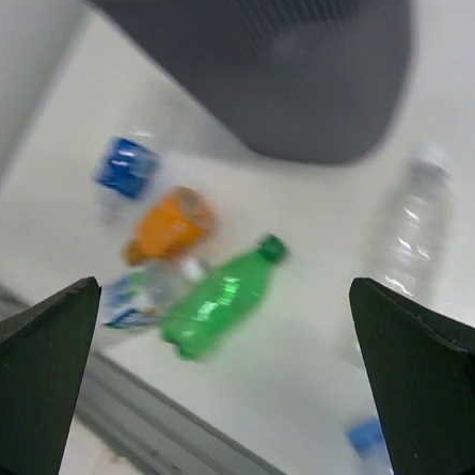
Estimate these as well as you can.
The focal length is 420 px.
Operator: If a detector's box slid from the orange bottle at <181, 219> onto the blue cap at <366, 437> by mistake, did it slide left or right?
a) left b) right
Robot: b
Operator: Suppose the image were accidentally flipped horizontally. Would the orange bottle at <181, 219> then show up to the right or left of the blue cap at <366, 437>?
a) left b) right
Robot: b
